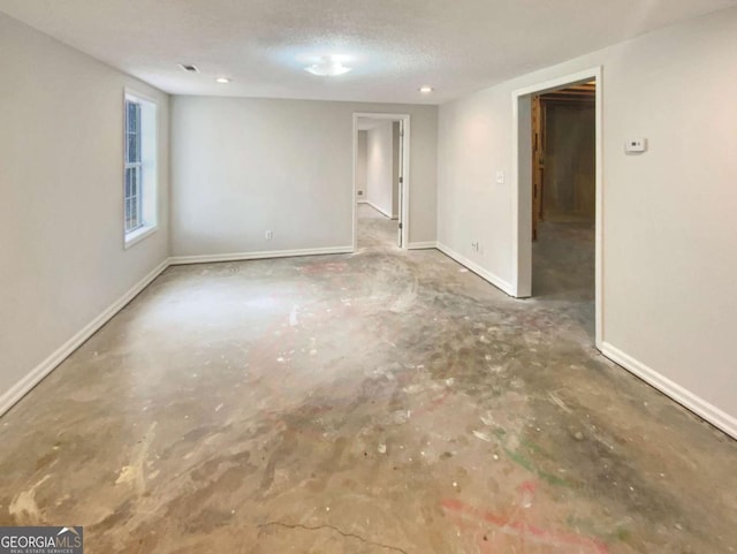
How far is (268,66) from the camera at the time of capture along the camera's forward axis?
4.13 meters

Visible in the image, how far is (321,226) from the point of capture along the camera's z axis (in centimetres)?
686

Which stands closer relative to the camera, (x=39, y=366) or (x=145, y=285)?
(x=39, y=366)

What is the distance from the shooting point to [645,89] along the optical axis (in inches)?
114

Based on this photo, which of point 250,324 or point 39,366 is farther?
point 250,324

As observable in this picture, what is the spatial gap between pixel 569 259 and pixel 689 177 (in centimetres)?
407

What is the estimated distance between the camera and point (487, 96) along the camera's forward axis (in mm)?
5266

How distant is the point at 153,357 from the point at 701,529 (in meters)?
3.26

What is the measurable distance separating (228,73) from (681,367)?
4.52 meters

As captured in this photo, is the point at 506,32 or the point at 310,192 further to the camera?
the point at 310,192

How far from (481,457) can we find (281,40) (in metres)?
3.04

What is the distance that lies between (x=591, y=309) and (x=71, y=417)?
431cm

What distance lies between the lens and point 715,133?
2438 millimetres

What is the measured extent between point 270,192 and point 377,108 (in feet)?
6.65

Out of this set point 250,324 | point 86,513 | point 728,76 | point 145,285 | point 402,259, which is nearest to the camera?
point 86,513

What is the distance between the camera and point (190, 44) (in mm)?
3359

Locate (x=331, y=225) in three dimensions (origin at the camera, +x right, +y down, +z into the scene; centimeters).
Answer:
(-58, -80, 690)

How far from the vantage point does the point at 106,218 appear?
4.03 m

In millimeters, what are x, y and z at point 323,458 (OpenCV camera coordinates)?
(-217, 867, 2139)

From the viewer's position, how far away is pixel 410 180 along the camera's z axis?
7.05 meters

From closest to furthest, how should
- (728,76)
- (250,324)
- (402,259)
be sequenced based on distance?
(728,76) → (250,324) → (402,259)

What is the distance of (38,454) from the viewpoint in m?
2.13

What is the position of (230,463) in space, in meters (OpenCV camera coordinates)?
(-0.64, 0.87, 2.10)
